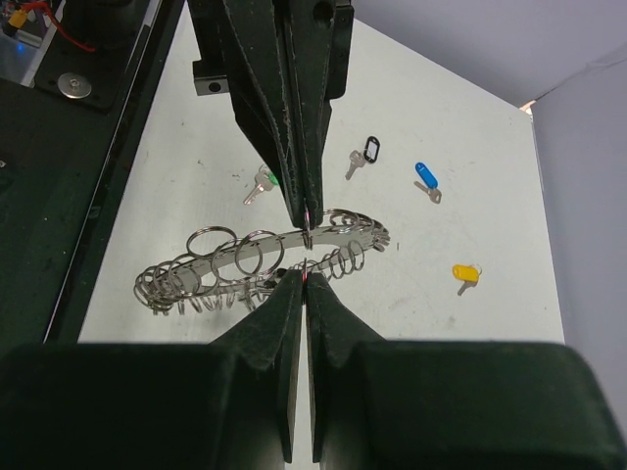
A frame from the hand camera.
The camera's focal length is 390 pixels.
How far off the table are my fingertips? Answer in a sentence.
The tool tip's height over the table is 10.3 in.
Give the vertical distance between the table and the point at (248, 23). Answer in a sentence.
Relative to the table, the height of the point at (248, 23) is 11.4 in.
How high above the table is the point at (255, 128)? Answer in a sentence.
Measured up from the table, the point at (255, 128) is at 9.5 in.
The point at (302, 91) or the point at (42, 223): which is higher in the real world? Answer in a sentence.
Of the point at (302, 91) and the point at (42, 223), the point at (302, 91) is higher.
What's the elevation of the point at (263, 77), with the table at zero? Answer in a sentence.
Relative to the table, the height of the point at (263, 77) is 11.1 in.
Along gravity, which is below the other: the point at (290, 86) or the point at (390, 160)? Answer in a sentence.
Of the point at (290, 86) and the point at (390, 160), the point at (390, 160) is lower.
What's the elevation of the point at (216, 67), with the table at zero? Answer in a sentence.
Measured up from the table, the point at (216, 67) is at 9.3 in.
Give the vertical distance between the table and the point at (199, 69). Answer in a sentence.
Relative to the table, the height of the point at (199, 69) is 9.1 in.
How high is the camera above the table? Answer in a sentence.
The lens's height over the table is 15.5 in.
